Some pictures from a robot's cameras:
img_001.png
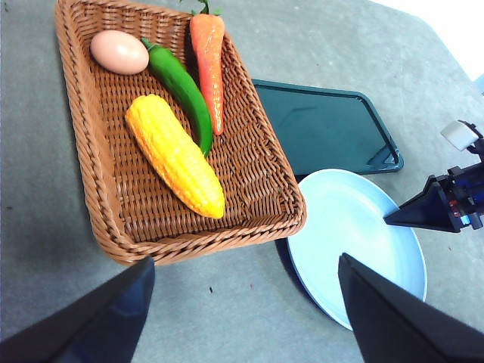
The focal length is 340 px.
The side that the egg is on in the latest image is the left.
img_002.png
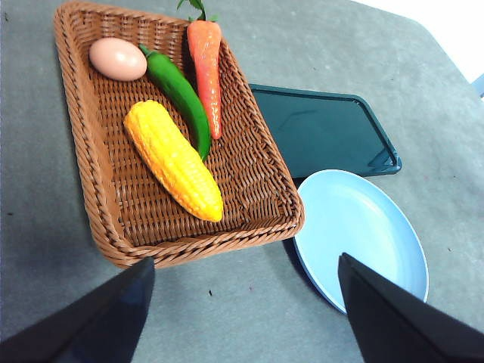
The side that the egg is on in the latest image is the left.
